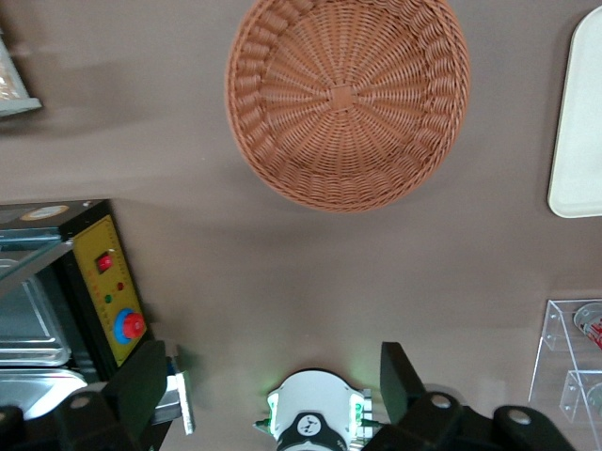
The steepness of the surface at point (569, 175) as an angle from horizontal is 1°.
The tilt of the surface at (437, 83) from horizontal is 56°.
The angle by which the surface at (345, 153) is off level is 2°.
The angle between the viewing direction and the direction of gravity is 24°.
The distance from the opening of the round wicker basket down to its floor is 45 mm.
